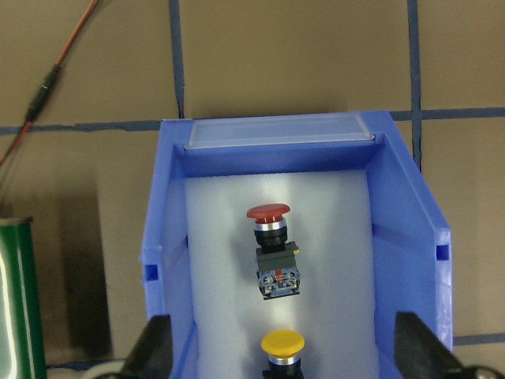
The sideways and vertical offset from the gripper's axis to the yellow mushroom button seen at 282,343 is 14 mm to the right and 100 mm down.
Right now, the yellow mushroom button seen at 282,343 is 190 mm from the gripper tips.
